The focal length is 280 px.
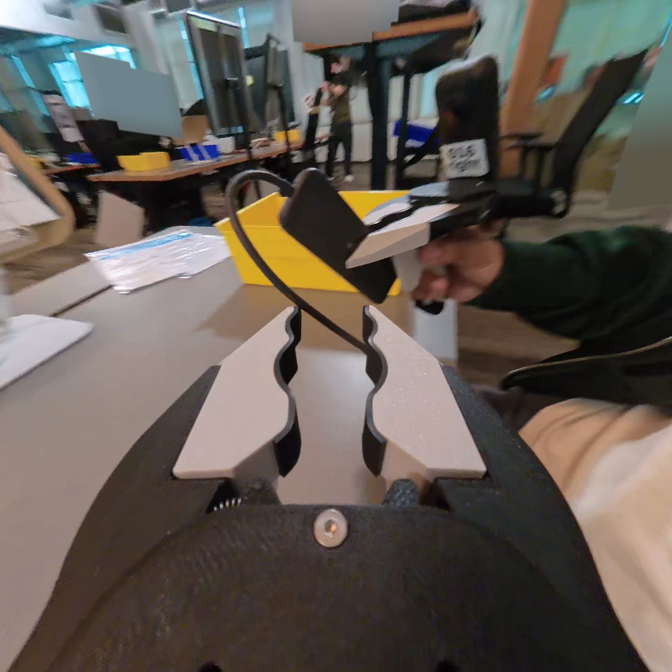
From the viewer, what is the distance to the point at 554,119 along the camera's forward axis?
10.207 feet

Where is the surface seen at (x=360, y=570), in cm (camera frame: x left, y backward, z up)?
(-0.4, -4.5, -3.8)

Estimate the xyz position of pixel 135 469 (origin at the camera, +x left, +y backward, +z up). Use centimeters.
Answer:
(4.5, -6.3, -3.0)

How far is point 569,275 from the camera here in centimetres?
27.4

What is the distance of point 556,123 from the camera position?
3.113 meters

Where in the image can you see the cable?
(249, 247)

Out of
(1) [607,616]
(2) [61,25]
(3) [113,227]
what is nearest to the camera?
(1) [607,616]

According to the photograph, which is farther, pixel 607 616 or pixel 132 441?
pixel 132 441

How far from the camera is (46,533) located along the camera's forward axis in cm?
19.6

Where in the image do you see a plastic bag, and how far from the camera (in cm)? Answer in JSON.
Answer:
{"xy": [160, 254], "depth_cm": 62.2}

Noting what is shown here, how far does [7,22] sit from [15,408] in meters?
7.809

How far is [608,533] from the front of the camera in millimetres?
170

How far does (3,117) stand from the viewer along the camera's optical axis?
401.0cm

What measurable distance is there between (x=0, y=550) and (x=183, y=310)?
0.302 m

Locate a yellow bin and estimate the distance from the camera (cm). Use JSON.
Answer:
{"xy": [291, 261], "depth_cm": 42.7}

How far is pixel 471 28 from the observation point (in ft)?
3.796

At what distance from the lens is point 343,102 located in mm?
3171

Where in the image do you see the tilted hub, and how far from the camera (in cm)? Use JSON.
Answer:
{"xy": [323, 225], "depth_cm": 17.8}

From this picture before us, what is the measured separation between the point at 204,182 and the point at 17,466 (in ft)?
8.635

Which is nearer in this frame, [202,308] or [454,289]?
[454,289]

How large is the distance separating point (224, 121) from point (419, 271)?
124.1 cm
